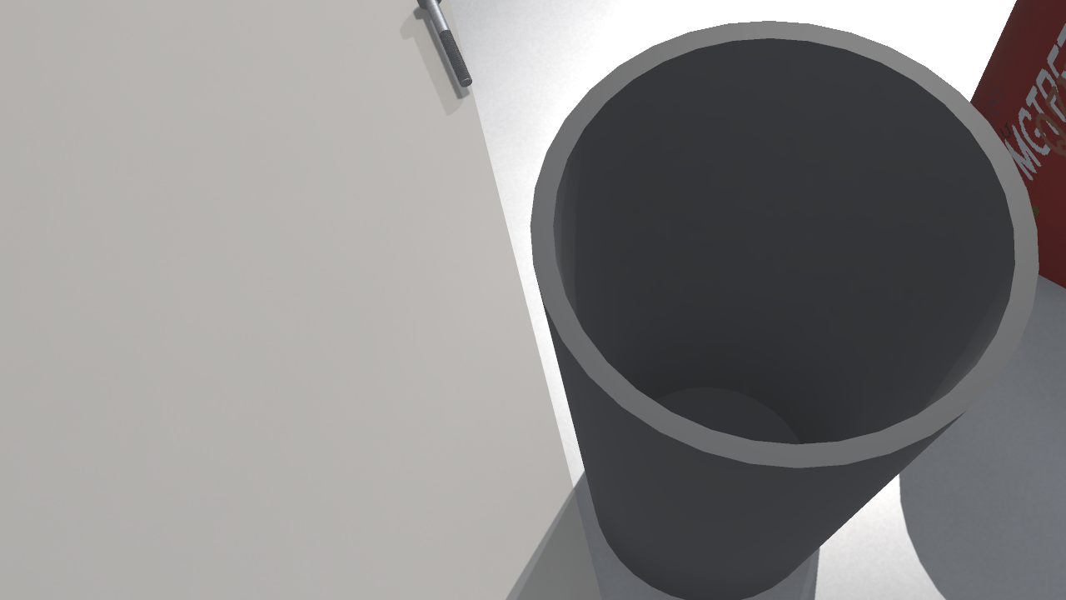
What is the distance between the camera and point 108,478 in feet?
0.95

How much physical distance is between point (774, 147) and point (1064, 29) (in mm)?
66

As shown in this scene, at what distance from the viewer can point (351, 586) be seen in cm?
27.8

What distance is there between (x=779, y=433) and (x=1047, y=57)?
87 mm

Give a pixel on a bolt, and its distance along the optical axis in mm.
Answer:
(447, 41), 327 mm

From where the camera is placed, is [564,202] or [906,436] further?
[564,202]

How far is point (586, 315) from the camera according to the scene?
0.23 m

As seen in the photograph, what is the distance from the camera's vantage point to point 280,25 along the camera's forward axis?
0.34 metres

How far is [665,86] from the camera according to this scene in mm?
203

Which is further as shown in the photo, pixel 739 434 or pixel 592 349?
pixel 739 434

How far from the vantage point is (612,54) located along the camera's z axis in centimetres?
33.0

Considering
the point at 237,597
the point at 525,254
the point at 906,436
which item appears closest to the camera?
the point at 906,436

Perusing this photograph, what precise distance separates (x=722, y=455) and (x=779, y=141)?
2.53 inches

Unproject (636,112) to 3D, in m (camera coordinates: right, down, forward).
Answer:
(0.015, -0.027, 0.204)

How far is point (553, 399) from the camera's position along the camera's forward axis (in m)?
0.29

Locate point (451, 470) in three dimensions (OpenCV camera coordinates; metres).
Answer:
(-0.016, 0.034, 0.287)

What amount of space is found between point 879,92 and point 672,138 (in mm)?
31

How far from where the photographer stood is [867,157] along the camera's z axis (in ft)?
0.70
